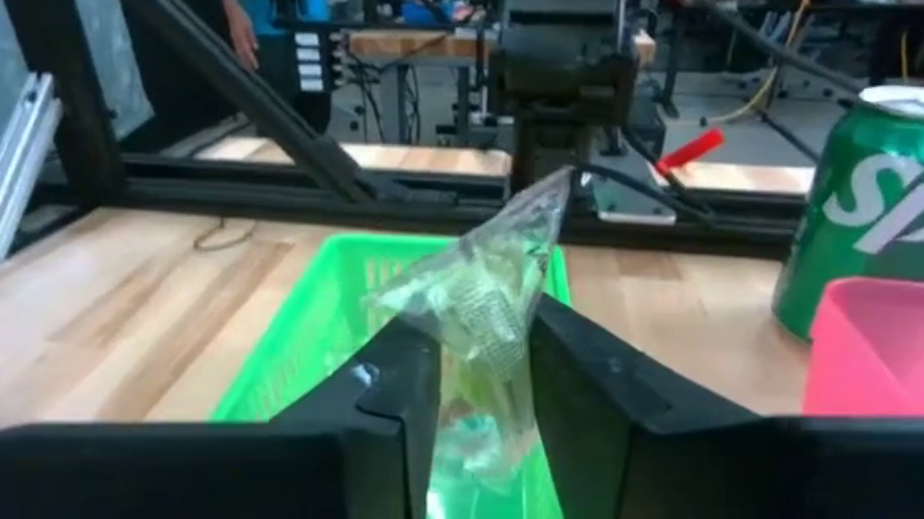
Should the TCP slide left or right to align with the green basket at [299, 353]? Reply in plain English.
Compared with the jaws, the green basket at [299, 353] is off to the left.
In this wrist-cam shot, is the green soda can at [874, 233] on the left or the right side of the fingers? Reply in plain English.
The lateral correction needed for the green soda can at [874, 233] is to the right.
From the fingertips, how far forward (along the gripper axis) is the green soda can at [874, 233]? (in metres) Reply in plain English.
In the gripper's forward direction, the gap from the tips to the green soda can at [874, 233] measures 0.11 m.
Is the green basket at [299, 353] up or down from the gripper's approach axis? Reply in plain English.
For pointing at the green basket at [299, 353], the required vertical shift in the gripper frame is down.
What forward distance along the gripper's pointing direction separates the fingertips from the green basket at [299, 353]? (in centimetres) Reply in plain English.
The approach depth from the fingertips to the green basket at [299, 353] is about 8 cm.
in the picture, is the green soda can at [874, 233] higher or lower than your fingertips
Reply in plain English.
The green soda can at [874, 233] is higher in the picture.
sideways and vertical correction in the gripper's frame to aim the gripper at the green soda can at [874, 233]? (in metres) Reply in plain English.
In the end effector's frame, pointing the fingers straight at the green soda can at [874, 233] calls for a shift of 0.17 m to the right and 0.02 m down.
